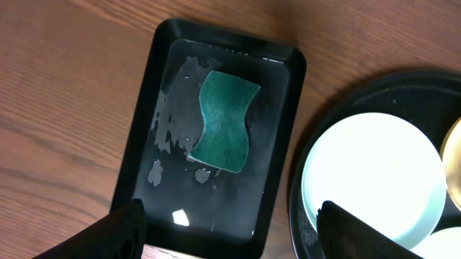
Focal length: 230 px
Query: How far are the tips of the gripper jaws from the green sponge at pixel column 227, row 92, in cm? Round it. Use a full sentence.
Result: The distance separating the green sponge from the fingertips is 21 cm.
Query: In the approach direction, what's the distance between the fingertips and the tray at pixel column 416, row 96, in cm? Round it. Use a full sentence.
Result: Along the gripper's pointing direction, the tray at pixel column 416, row 96 lies ahead of the fingertips by 23 cm.
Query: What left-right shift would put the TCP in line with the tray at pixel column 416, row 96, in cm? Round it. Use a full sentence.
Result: To be in line with the tray at pixel column 416, row 96, the fingertips should slide 25 cm right.
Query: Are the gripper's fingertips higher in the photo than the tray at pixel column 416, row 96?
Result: No.
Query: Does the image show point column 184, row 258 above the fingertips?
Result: No.
